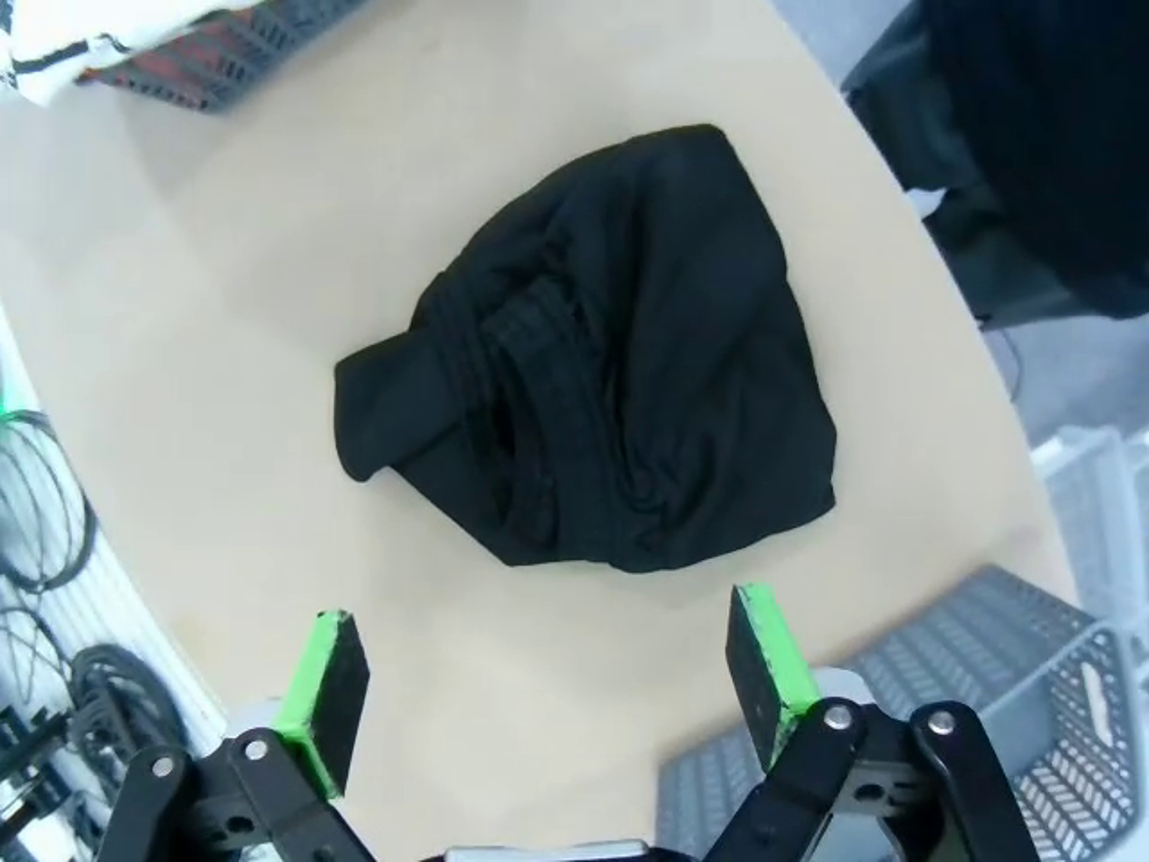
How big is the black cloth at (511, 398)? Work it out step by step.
True size ~ 26.7 cm
Endpoints: (340, 452), (797, 309)
Size in the image = sqrt((797 - 340)**2 + (452 - 309)**2) = 479 px
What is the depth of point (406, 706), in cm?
41.8
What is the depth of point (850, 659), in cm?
38.7
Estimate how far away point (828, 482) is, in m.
0.347
